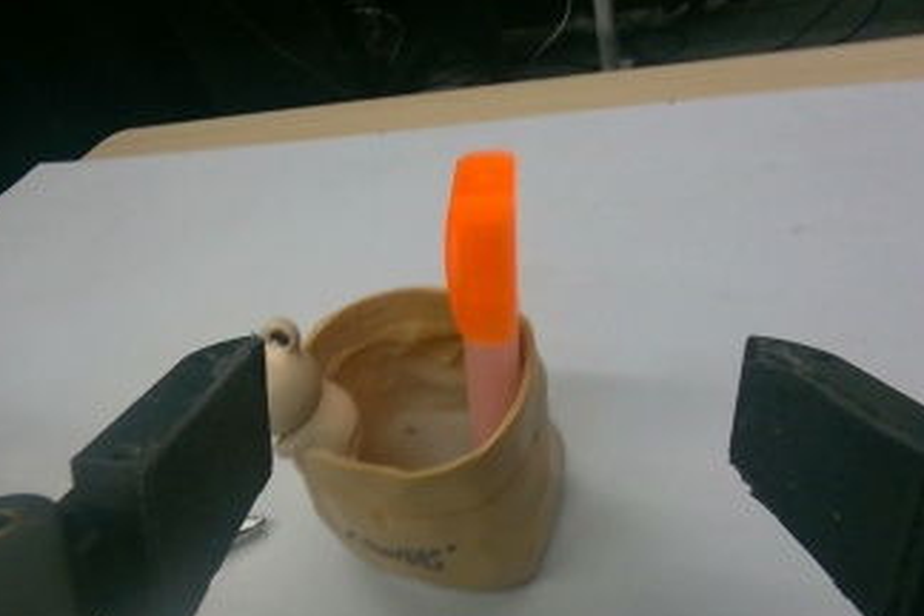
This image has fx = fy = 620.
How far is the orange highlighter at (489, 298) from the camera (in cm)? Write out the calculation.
Physical span ≈ 1.5 cm
Endpoints: (452, 299), (518, 298)
Apparent span = √((518 − 452)² + (299 − 298)²) = 66 px
Distance = focal length × physical span ÷ apparent span = 620 × 1.5 ÷ 66 = 14.1 cm
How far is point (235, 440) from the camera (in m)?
0.083
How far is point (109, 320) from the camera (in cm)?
37.7
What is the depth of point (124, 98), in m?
1.371
